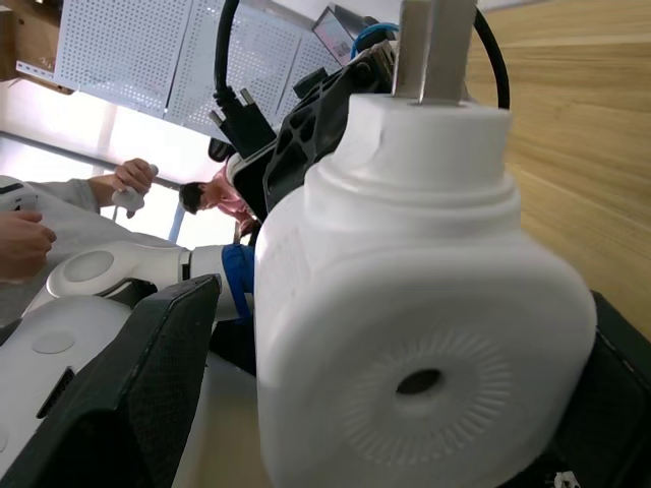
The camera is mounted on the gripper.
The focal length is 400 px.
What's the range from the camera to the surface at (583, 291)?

6.3 cm

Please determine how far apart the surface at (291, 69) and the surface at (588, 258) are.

115.2 cm

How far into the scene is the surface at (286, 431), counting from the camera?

6.9 cm

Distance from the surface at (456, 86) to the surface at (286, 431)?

6.4 cm

